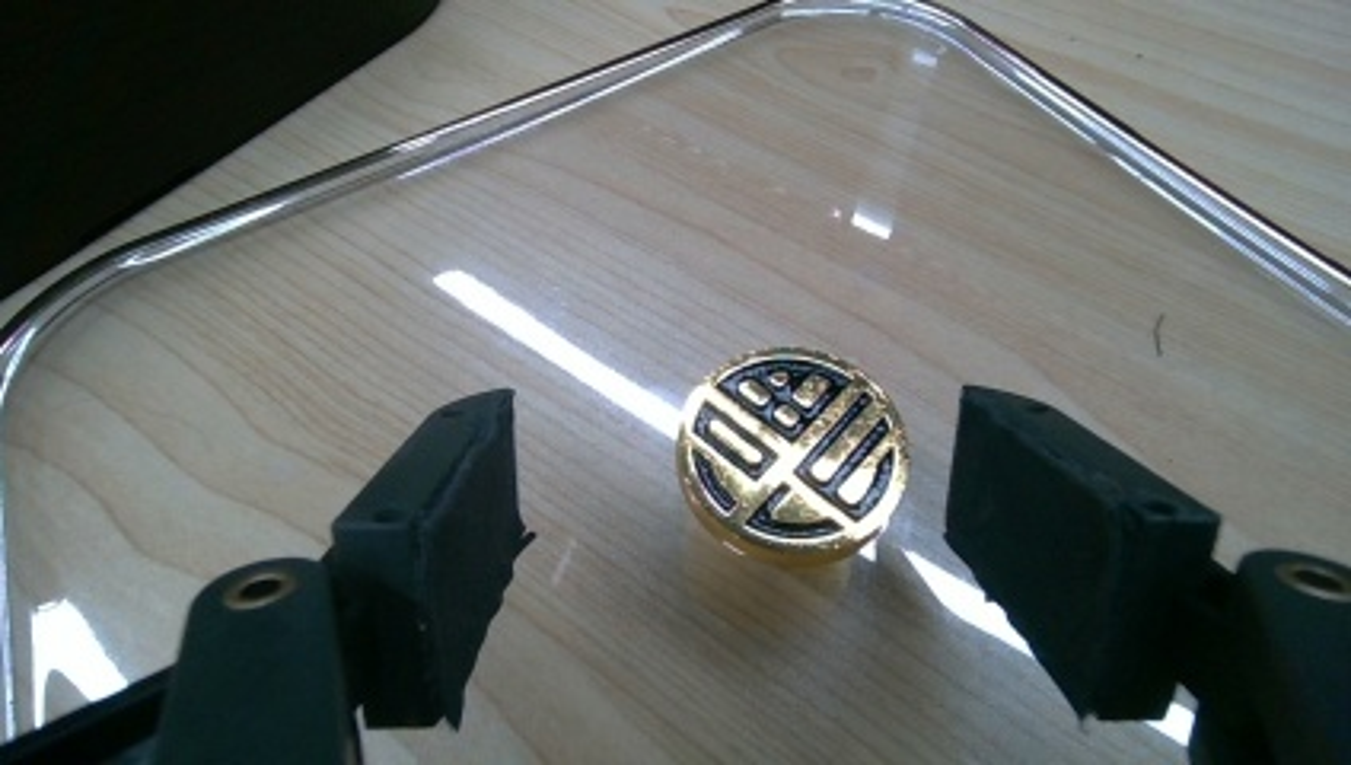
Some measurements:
Hey, how wide's the round gold knob (centimetres)?
About 3 cm
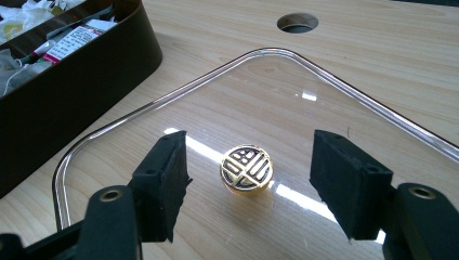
Hey, how wide's the gold knob (centimetres)?
About 3 cm
